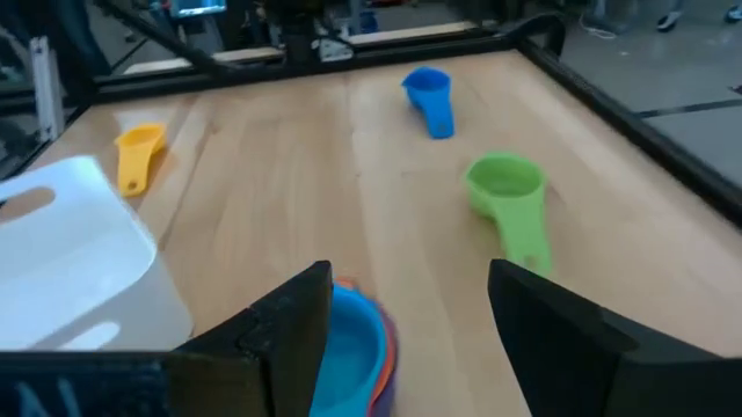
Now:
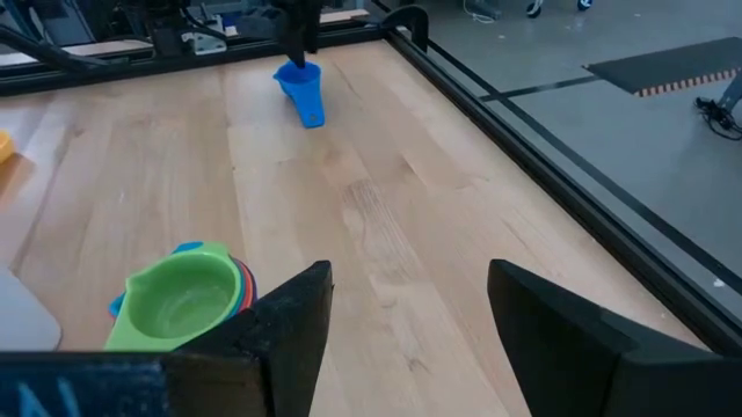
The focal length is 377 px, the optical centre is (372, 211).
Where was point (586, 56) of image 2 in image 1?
[733, 76]
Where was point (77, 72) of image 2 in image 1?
[218, 75]
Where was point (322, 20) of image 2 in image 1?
[448, 29]
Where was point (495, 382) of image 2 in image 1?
out of view
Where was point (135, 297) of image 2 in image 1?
hidden
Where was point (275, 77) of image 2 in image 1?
[403, 84]
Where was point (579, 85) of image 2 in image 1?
[718, 109]
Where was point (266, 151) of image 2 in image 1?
[391, 159]
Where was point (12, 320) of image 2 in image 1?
[159, 306]
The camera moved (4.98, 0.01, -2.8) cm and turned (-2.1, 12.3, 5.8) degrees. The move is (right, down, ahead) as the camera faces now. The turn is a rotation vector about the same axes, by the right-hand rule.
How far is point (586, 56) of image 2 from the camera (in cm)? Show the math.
In image 1: (733, 76)
Lens distortion: small
With the camera's turn undone = (733, 76) rotated by (2.1, -12.3, -5.8) degrees = (593, 55)
Parallax in x = 593 - 586 = 7 px, too small to triangulate
Depth by eye ≈ 270.1 cm
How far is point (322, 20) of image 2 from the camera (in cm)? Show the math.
In image 1: (448, 29)
Lens distortion: small
With the camera's turn undone = (448, 29) rotated by (2.1, -12.3, -5.8) degrees = (347, 12)
Parallax in x = 347 - 322 = 25 px
Pixels from centre = 347 - 372 = -25 px
Depth = (focal length * move right - pixels from centre * move ahead) / parallax = (377 * 4.98 - (-25) * (-2.8)) / 25 = (1877.46 - 70) / 25 = 1807.46 / 25 = 72.3 cm
